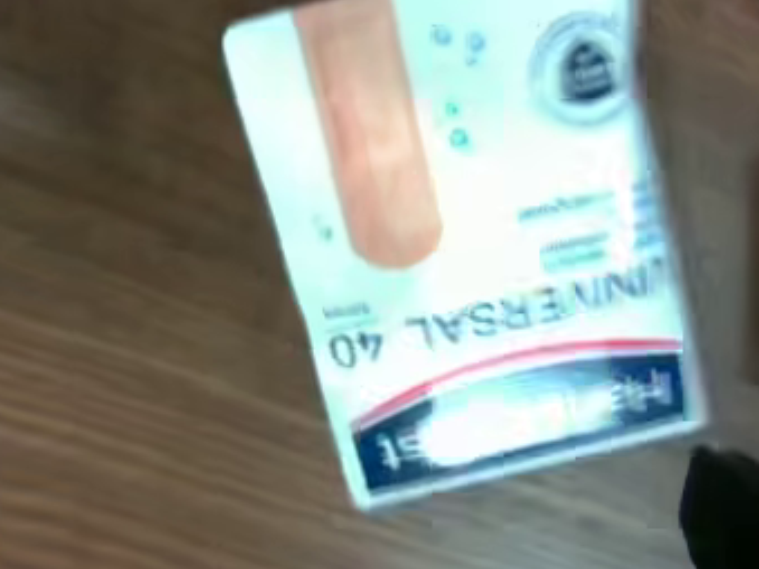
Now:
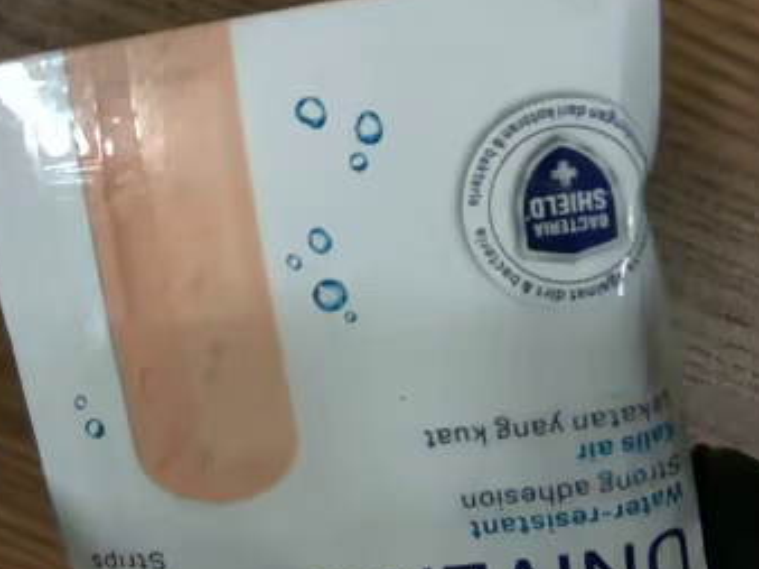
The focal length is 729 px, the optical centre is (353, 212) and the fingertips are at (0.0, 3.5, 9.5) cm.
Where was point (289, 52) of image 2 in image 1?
[426, 2]
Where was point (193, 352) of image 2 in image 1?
[382, 180]
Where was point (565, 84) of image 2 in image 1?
[582, 7]
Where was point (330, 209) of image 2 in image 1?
[455, 89]
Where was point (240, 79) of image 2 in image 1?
[399, 19]
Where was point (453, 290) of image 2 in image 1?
[528, 127]
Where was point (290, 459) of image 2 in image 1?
[439, 236]
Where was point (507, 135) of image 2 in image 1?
[552, 39]
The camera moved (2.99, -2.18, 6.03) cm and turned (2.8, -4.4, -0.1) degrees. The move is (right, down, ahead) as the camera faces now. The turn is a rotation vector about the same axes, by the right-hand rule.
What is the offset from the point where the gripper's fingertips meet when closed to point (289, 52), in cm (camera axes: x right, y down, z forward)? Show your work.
In image 1: (426, 2)
Lens distortion: small
Without the rotation = (426, 2) rotated by (-2.8, 4.4, 0.1) degrees = (482, 38)
Parallax in x = 482 - 289 = 193 px
Pixels from centre = 482 - 353 = 129 px
Depth = (focal length × move right - pixels from centre × move ahead) / parallax = (729 × 2.99 - 129 × 6.03) / 193 = (2179.71 - 777.87) / 193 = 1401.84 / 193 = 7.3 cm
Right of the camera = (x - centre x) × depth / focal length = (289 - 353) × 7.3 / 729 = -0.6 cm
Down from the camera = (y - centre y) × depth / focal length = (52 - 212) × 7.3 / 729 = -1.6 cm
From the fingertips = (right, down, depth) - fingertips = (-0.6, -1.6, 7.3) - (0.0, 3.5, 9.5) = (-0.6, -5.1, -2.2) cm
Between the fingers? no
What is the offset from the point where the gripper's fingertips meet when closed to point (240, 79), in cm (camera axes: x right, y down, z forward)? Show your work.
In image 1: (399, 19)
Lens distortion: small
Without the rotation = (399, 19) rotated by (-2.8, 4.4, 0.1) degrees = (455, 55)
Parallax in x = 455 - 240 = 215 px
Pixels from centre = 455 - 353 = 102 px
Depth = (focal length × move right - pixels from centre × move ahead) / parallax = (729 × 2.99 - 102 × 6.03) / 215 = (2179.71 - 615.06) / 215 = 1564.65 / 215 = 7.3 cm
Right of the camera = (x - centre x) × depth / focal length = (240 - 353) × 7.3 / 729 = -1.1 cm
Down from the camera = (y - centre y) × depth / focal length = (79 - 212) × 7.3 / 729 = -1.3 cm
From the fingertips = (right, down, depth) - fingertips = (-1.1, -1.3, 7.3) - (0.0, 3.5, 9.5) = (-1.1, -4.8, -2.2) cm
Between the fingers? no
